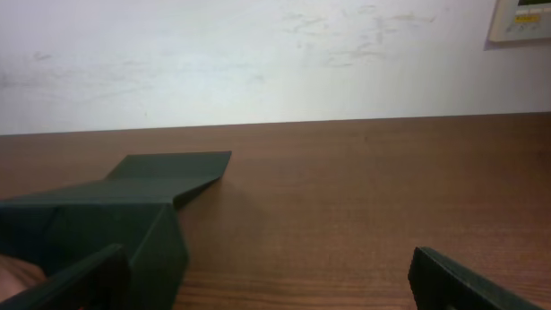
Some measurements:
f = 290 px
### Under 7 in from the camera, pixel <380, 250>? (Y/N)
N

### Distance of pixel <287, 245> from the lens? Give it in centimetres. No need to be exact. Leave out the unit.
35

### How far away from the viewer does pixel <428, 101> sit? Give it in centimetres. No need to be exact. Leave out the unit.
60

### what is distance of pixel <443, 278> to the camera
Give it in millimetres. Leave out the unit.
78

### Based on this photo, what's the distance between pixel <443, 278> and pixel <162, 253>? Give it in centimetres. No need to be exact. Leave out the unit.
24

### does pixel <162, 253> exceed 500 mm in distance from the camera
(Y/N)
N

